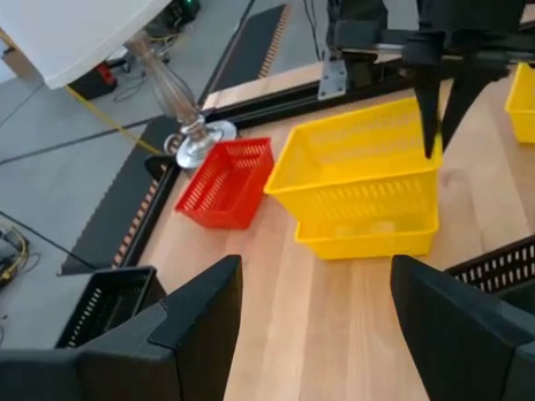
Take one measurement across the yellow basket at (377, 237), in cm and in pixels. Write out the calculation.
Physical span ≈ 13.5 cm
Edge pixels: (307, 244), (436, 231)
Span in pixels = √((436 − 307)² + (244 − 231)²) = 130 px
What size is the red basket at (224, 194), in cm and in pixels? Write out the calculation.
Physical span ≈ 15.7 cm
Edge pixels: (207, 226), (251, 140)
Span in pixels = √((251 − 207)² + (226 − 140)²) = 97 px
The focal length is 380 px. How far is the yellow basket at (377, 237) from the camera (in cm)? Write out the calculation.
Distance from the camera = focal length × physical span / span in pixels = 380 × 13.5 / 130 = 39.5 cm
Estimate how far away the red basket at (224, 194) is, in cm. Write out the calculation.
Distance from the camera = focal length × physical span / span in pixels = 380 × 15.7 / 97 = 61.5 cm
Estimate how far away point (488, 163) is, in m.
0.460
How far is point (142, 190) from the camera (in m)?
2.409
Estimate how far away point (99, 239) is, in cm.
223.6
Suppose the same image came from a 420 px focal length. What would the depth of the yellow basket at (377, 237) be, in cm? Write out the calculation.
Distance from the camera = focal length × physical span / span in pixels = 420 × 13.5 / 130 = 43.6 cm
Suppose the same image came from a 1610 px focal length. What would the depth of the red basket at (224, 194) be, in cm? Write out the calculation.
Distance from the camera = focal length × physical span / span in pixels = 1610 × 15.7 / 97 = 260.6 cm
